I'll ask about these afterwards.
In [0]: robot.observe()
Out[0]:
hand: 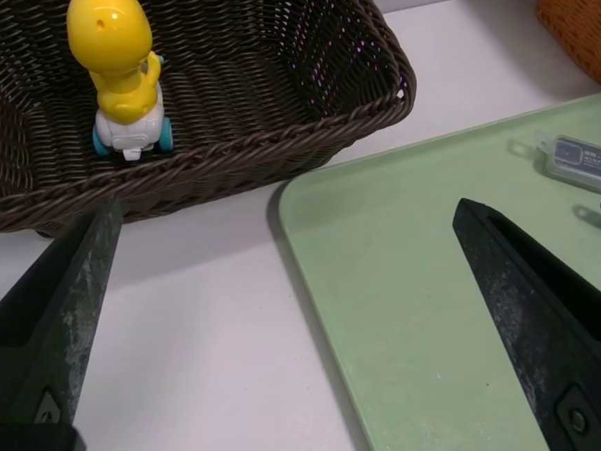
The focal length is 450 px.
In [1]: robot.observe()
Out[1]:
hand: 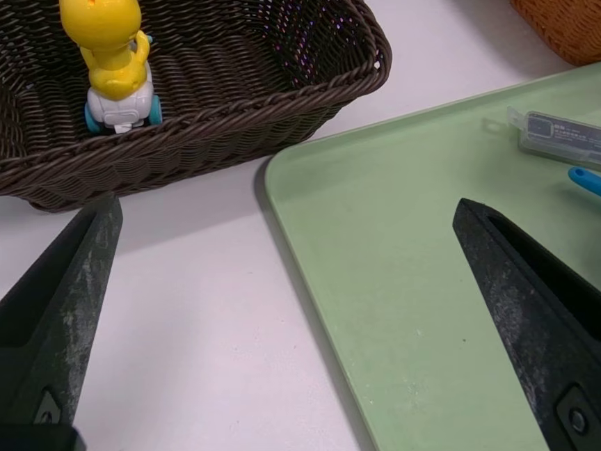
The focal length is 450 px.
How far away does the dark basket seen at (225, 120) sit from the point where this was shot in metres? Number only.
0.261

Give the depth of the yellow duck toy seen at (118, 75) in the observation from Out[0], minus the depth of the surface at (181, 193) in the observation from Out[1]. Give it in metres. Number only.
-0.066

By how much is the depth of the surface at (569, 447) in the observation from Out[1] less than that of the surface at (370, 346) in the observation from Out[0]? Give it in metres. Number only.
0.219

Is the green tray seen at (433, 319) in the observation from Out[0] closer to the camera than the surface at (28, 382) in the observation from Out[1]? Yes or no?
no

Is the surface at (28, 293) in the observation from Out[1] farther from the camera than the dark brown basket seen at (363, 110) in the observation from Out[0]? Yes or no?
no

